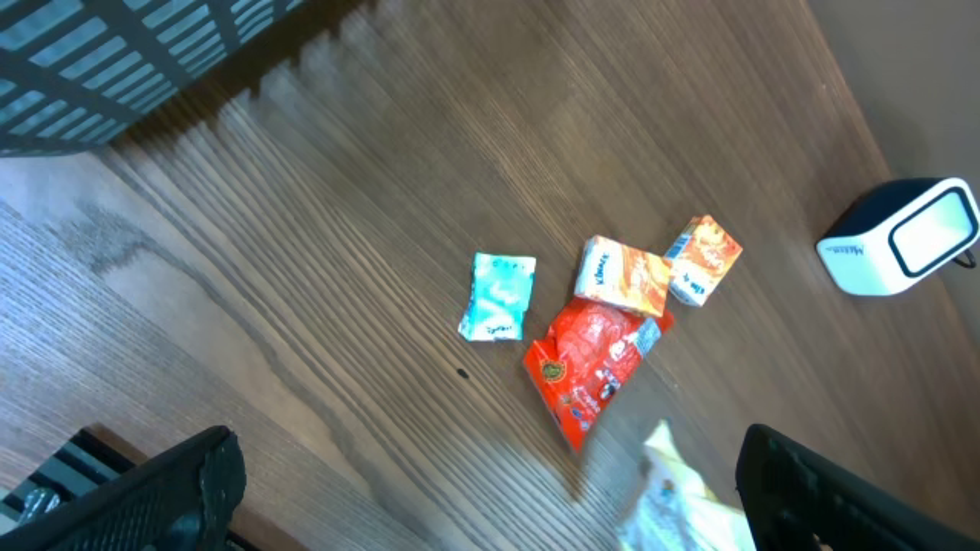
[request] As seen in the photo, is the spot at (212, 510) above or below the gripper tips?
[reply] below
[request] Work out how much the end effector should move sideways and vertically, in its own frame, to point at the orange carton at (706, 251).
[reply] right 203 millimetres, down 112 millimetres
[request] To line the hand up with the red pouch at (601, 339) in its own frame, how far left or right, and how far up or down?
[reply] right 95 millimetres, down 165 millimetres
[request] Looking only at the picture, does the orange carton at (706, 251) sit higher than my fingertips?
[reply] yes
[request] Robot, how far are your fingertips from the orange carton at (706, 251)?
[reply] 429 millimetres
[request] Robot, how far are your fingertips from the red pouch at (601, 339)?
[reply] 348 millimetres
